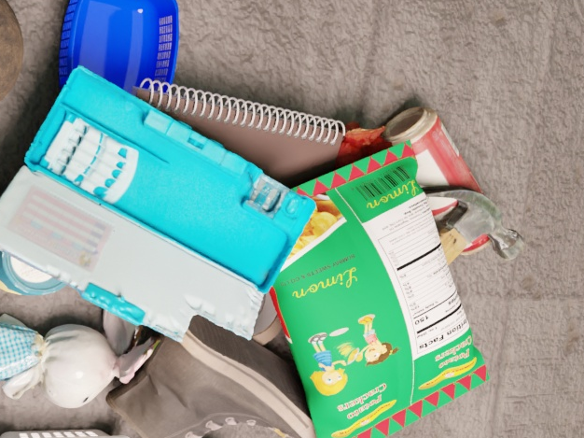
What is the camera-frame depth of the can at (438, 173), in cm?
93.2
